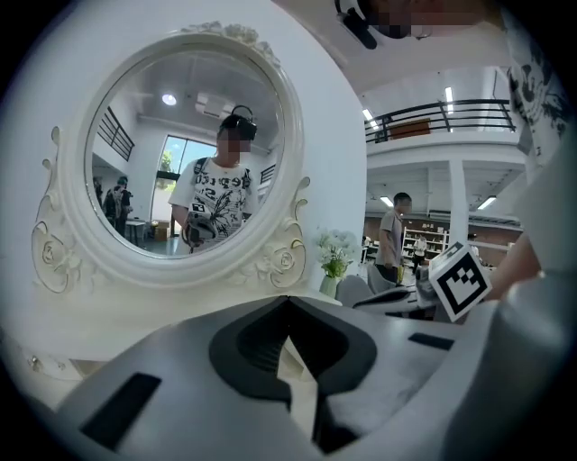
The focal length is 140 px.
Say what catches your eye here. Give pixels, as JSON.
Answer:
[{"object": "oval mirror", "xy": [189, 152]}]

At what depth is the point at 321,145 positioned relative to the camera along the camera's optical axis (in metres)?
0.407

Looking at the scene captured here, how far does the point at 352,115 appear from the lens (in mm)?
571

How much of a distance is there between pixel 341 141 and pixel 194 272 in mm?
663

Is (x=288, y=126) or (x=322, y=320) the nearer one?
(x=322, y=320)

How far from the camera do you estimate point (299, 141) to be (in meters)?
0.316

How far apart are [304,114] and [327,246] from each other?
40.2cm

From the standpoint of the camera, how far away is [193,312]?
0.701ft

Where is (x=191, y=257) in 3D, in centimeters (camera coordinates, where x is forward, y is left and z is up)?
(22.1, 18.2, -5.0)

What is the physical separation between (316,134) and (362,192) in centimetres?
46.4

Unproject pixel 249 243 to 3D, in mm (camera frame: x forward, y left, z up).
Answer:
(273, 82, -27)

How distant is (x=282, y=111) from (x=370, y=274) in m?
1.157

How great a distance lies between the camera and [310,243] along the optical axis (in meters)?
0.405

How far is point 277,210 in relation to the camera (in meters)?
0.307

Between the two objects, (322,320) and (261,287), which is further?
(261,287)

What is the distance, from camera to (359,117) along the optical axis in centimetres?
64.2

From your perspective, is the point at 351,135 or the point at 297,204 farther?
the point at 351,135

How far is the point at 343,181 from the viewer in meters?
0.525
